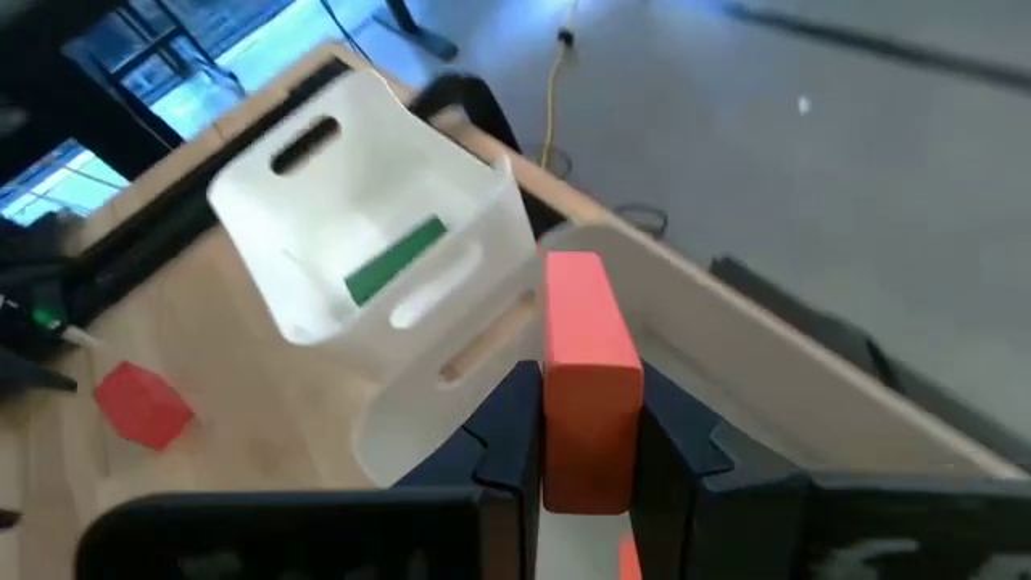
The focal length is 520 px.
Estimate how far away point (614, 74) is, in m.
1.79
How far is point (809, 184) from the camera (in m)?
1.27
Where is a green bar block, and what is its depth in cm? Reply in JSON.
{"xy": [384, 265], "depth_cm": 34.8}
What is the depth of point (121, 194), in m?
0.56
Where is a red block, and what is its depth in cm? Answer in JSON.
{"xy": [140, 403], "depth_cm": 33.1}
